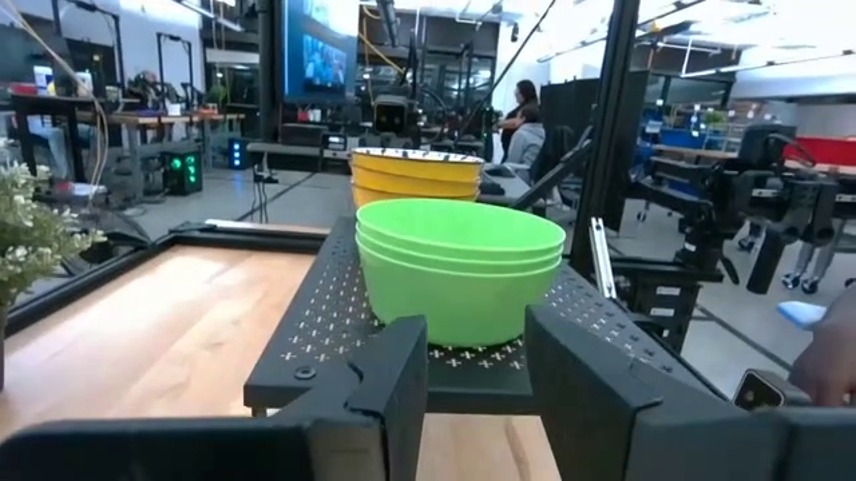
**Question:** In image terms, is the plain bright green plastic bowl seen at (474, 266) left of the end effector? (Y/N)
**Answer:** N

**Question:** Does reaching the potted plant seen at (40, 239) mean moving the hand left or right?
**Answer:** From what I can see, left.

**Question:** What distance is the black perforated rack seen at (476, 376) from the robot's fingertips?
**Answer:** 10.9cm in a straight line.

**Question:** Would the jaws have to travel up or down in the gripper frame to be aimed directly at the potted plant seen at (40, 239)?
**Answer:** Move down.

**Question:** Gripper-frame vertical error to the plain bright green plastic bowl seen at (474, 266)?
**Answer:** It's 2.7cm down.

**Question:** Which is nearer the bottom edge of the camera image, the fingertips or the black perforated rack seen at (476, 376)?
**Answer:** The black perforated rack seen at (476, 376) is nearer the bottom of the camera image than the fingertips.

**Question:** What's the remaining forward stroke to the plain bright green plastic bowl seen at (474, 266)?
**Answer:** 9.8cm or so.

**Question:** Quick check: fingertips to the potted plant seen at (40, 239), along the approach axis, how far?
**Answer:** Estimated 20.8cm.

